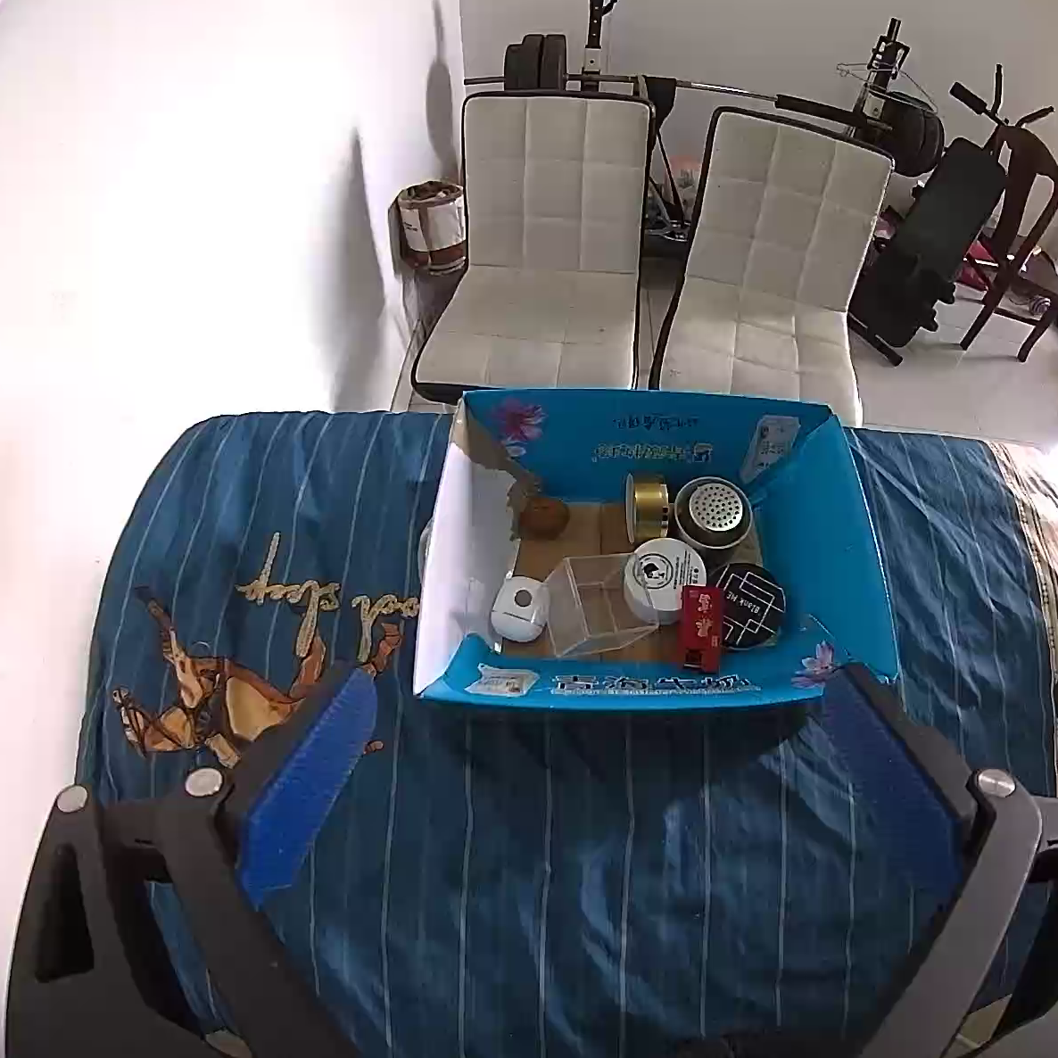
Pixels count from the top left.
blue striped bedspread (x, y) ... [557, 863]
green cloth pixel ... can't see any green cloth
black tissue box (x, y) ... no black tissue box in view
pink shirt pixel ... not in view
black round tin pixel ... [750, 606]
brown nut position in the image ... [545, 516]
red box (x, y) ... [704, 624]
